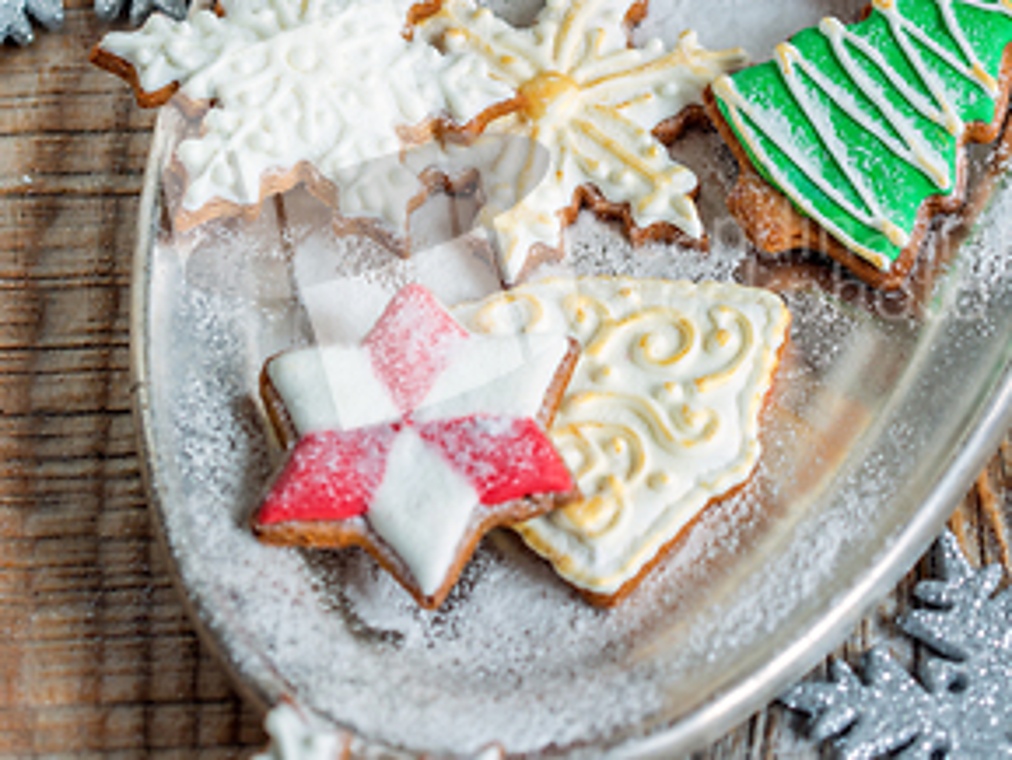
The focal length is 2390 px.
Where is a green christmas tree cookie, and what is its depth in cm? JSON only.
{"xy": [877, 117], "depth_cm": 54.4}
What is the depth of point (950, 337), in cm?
53.1
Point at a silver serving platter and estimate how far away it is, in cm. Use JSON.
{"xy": [838, 369], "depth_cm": 53.2}
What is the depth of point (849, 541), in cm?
50.8
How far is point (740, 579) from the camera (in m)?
0.51
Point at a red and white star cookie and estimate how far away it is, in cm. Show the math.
Location: (414, 443)
Opposite edges: (257, 513), (569, 376)
Apparent size = sqrt((569 - 257)^2 + (513 - 376)^2) = 341 px
Real size ≈ 7.2 cm
Distance = focal length * real size / apparent size = 2390 * 7.2 / 341 = 50.5 cm
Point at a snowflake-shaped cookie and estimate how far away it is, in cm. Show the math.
Location: (302, 78)
Opposite edges: (96, 61), (509, 85)
Apparent size = sqrt((509 - 96)^2 + (85 - 61)^2) = 414 px
Real size ≈ 9.5 cm
Distance = focal length * real size / apparent size = 2390 * 9.5 / 414 = 54.8 cm
